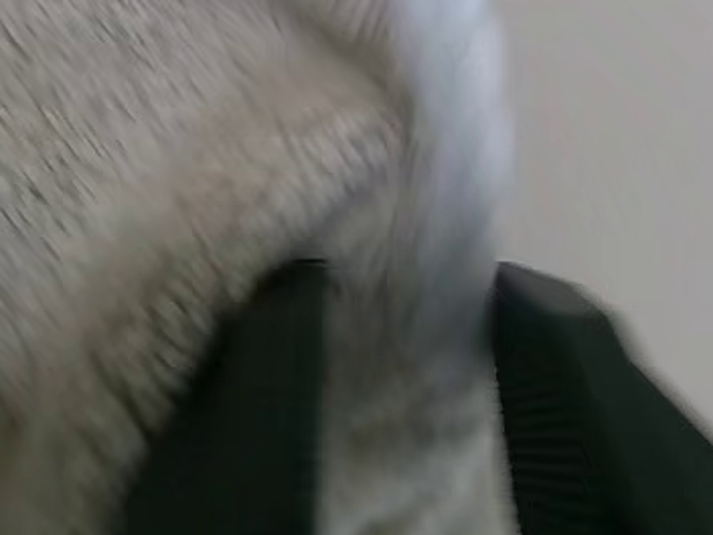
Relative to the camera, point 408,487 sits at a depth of 101 millimetres.
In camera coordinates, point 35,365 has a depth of 72 millimetres.
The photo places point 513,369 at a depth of 84 millimetres.
